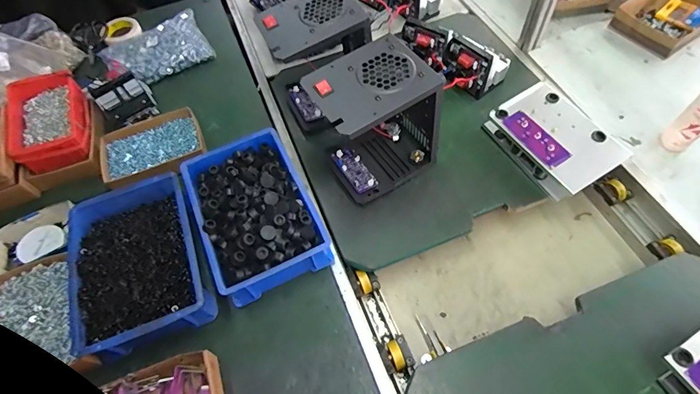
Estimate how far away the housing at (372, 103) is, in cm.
73.0
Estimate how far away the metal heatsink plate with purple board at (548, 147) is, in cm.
79.6
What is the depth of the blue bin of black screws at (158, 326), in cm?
71.5
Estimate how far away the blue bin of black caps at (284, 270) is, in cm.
74.9
